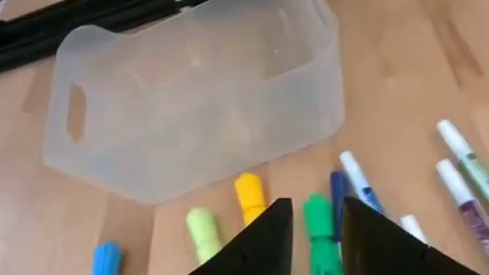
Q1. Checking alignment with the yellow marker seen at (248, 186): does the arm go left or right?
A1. Left.

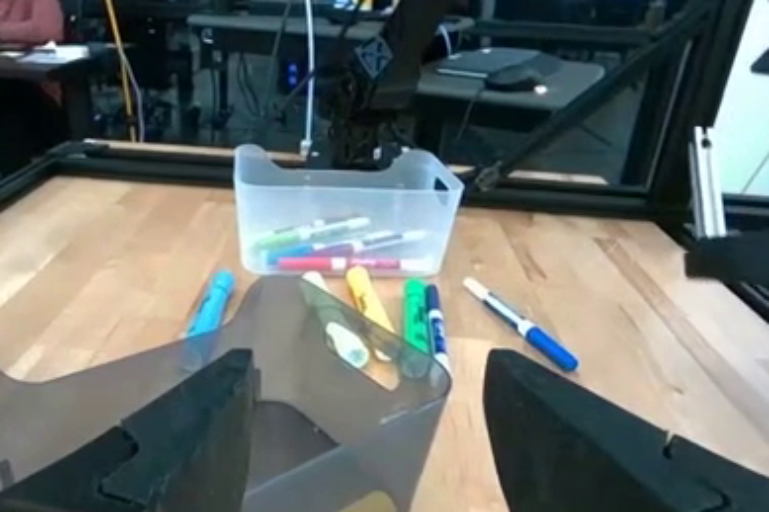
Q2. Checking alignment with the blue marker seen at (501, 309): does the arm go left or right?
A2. Right.

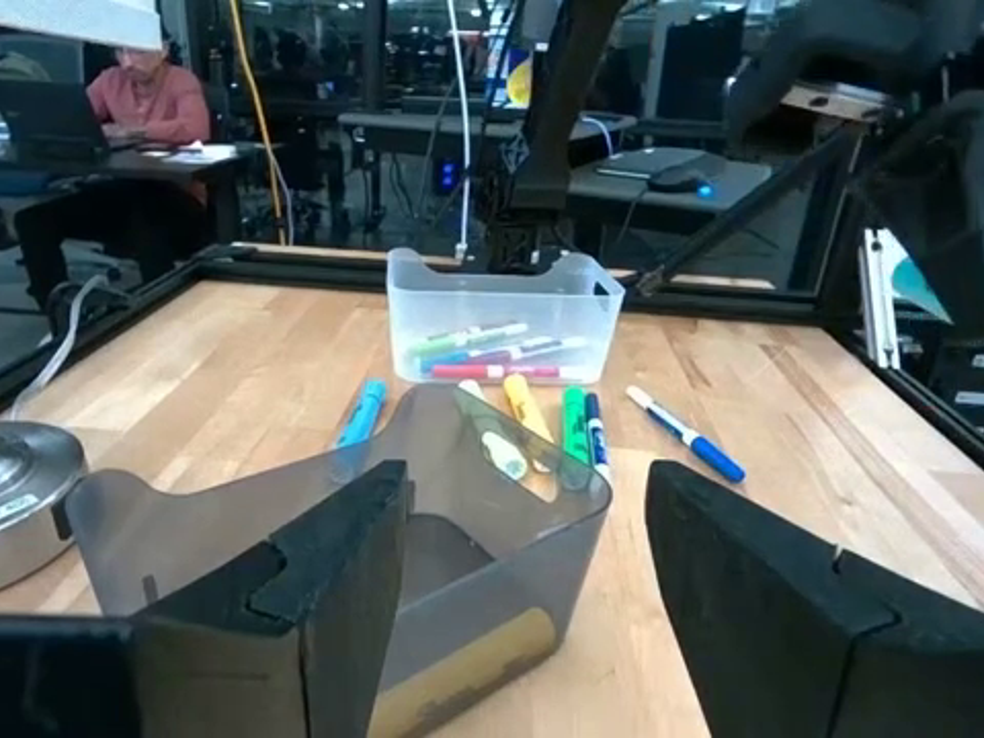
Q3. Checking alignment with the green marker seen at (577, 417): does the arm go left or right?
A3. Right.

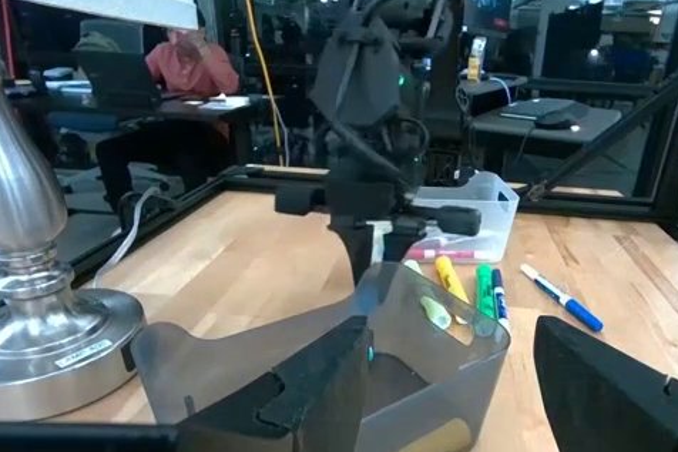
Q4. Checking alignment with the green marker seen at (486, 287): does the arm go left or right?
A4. Right.

